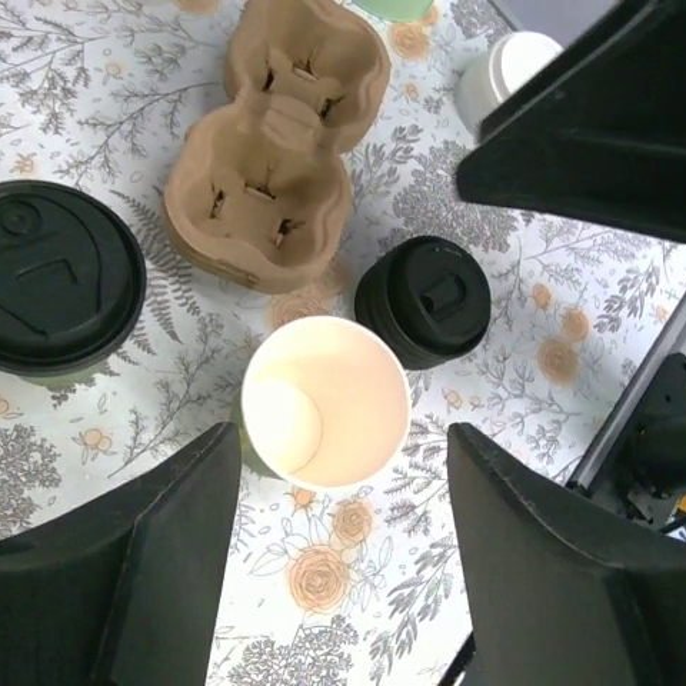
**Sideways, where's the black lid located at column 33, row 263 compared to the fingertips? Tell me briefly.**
Just about 5 inches left.

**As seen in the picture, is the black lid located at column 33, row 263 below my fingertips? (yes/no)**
No.

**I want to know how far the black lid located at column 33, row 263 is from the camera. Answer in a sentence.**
The depth is 10 inches.

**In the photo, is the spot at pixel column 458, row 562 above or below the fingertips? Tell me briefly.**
In the photo, the spot at pixel column 458, row 562 is below the fingertips.

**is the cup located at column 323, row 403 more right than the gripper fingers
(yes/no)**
no

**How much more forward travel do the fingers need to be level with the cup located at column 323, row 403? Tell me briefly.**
6 inches more.

